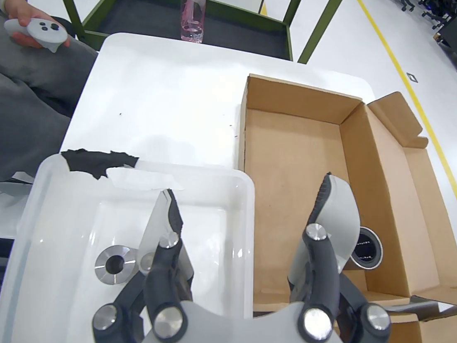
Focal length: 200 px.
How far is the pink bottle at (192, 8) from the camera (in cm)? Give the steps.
Physical size ≈ 7.4 cm
Endpoints: (181, 8), (205, 9)
Size in the image = sqrt((205 - 181)^2 + (9 - 8)^2) = 24 px
Depth = focal length * physical size / size in the image = 200 * 7.4 / 24 = 61.7 cm
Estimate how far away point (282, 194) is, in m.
0.319
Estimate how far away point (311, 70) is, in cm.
45.1
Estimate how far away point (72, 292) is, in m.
0.217
